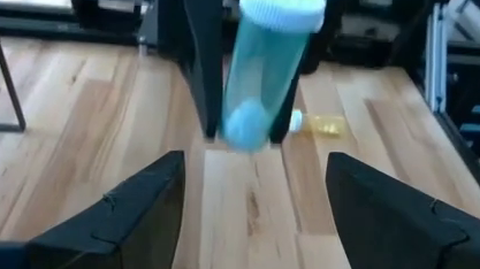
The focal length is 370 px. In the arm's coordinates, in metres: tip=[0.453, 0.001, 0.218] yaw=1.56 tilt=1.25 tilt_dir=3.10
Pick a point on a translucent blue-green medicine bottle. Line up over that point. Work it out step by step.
Translucent blue-green medicine bottle: pixel (281, 0)
Going straight down, the gripper lands: below the picture
Gap right in the picture ≈ 0.004 m
Gap up in the picture ≈ 0.038 m
Picture right, in the arm's axes = (cos(yaw), sin(yaw)) = (cos(1.56), sin(1.56)) = (0.011, 1.000)
Picture up, in the arm's axes = (-sin(yaw), cos(yaw)) = (-1.000, 0.011)
Move = gap right * picture right + gap up * picture up = 0.004 * (0.011, 1.000) + 0.038 * (-1.000, 0.011) = (-0.038, 0.004) m
Target = tip + move = (0.453, 0.001) + (-0.038, 0.004) = (0.415, 0.005) m
Distance to move = sqrt((-0.038)^2 + 0.004^2) = 0.038 m
Lined up to begin with (within 0.02 m)? 0.038 >= 0.02, so no
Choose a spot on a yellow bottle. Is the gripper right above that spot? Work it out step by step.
Yellow bottle: pixel (327, 125)
Going straight down, the gripper lands: below the picture
Gap right in the picture ≈ 0.129 m
Gap up in the picture ≈ 0.272 m
Picture right, in the arm's axes = (cos(yaw), sin(yaw)) = (cos(1.56), sin(1.56)) = (0.011, 1.000)
Picture up, in the arm's axes = (-sin(yaw), cos(yaw)) = (-1.000, 0.011)
Move = gap right * picture right + gap up * picture up = 0.129 * (0.011, 1.000) + 0.272 * (-1.000, 0.011) = (-0.271, 0.132) m
Target = tip + move = (0.453, 0.001) + (-0.271, 0.132) = (0.182, 0.133) m
Distance to move = sqrt((-0.271)^2 + 0.132^2) = 0.301 m
Lined up (within 0.02 m)? 0.301 >= 0.02, so no
